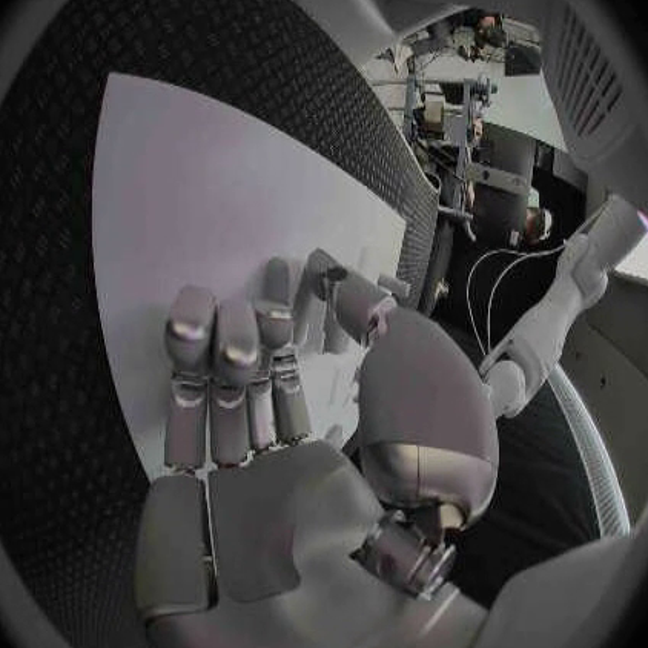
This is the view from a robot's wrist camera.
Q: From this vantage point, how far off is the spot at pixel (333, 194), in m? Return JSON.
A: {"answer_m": 0.164}
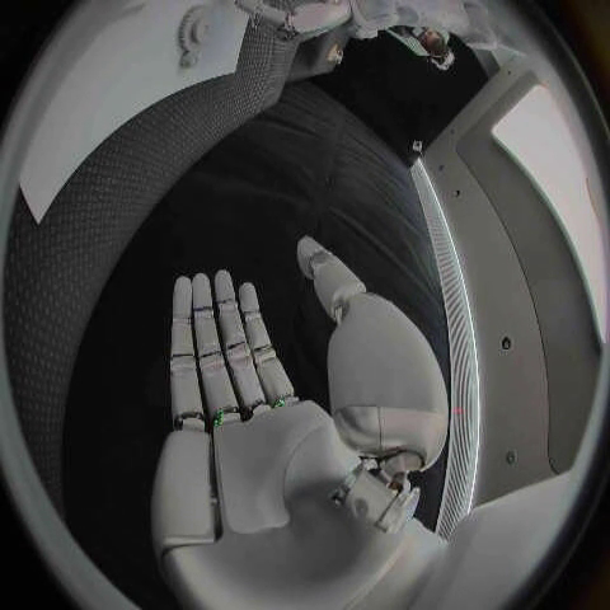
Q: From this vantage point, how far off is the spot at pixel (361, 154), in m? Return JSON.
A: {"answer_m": 1.342}
